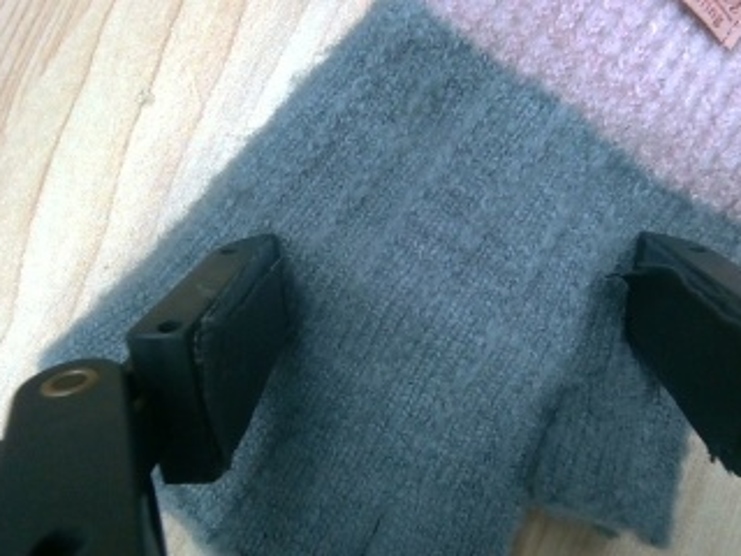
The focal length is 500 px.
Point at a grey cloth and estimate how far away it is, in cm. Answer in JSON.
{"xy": [461, 404], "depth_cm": 9.3}
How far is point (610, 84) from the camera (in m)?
0.105
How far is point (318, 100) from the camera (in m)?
0.105
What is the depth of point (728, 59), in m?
0.111
